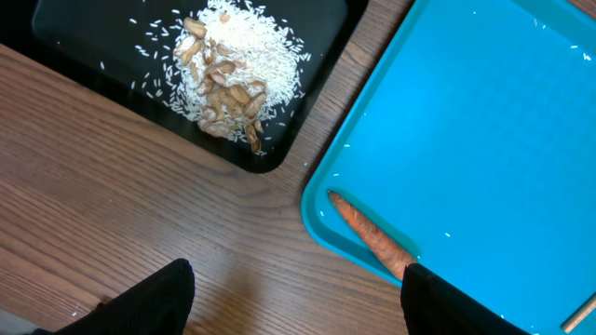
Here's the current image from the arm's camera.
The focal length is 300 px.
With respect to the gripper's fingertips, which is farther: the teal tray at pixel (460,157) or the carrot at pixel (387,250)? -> The teal tray.
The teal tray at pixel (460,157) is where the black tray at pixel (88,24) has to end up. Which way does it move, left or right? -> Right.
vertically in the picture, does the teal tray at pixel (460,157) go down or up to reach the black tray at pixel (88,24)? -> Up.
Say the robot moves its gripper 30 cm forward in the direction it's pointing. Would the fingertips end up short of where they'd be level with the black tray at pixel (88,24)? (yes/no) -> No.
